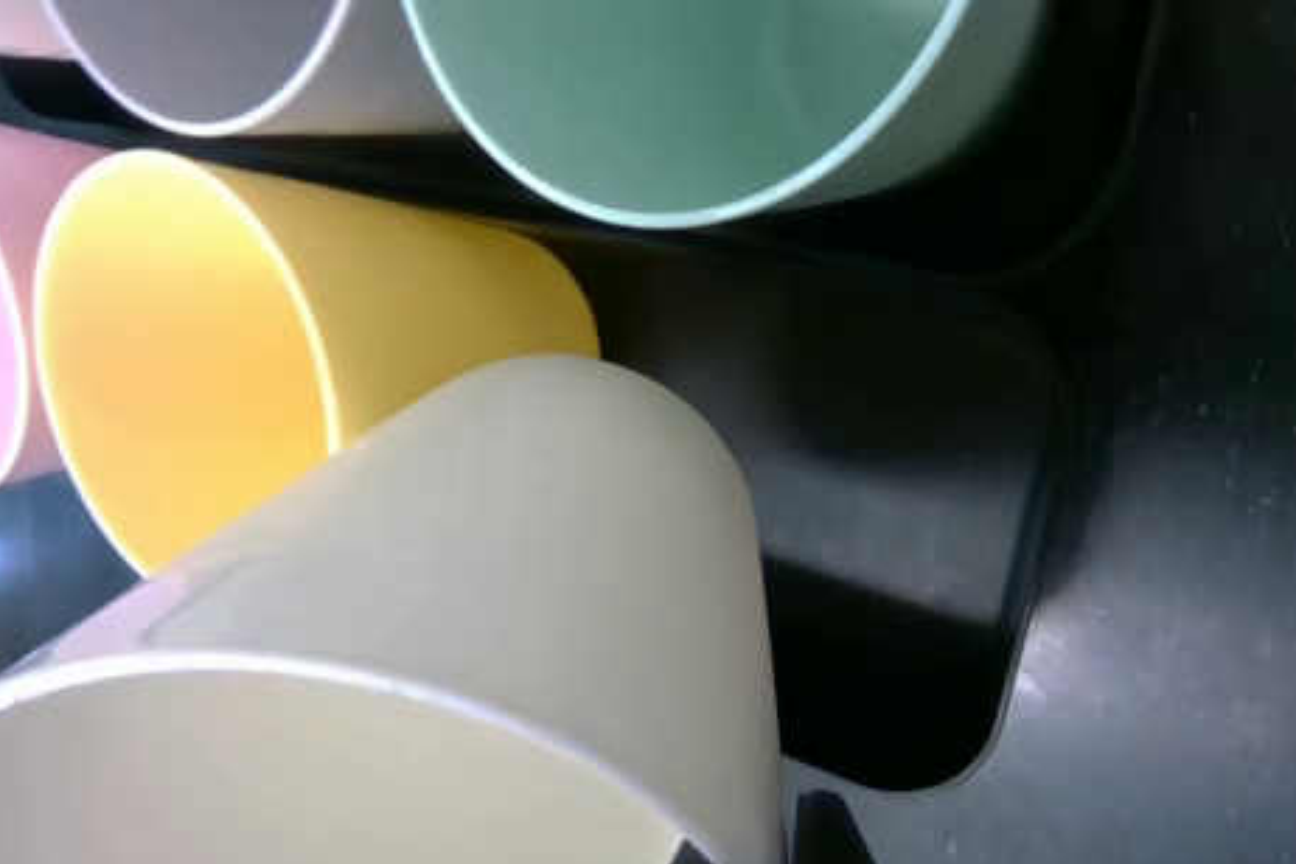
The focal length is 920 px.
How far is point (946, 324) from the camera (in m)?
0.179
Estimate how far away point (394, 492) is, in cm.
8.0
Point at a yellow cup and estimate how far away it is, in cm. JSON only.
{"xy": [214, 366], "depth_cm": 18.0}
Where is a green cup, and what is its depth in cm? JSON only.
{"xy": [694, 82], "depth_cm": 16.2}
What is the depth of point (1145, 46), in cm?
15.5
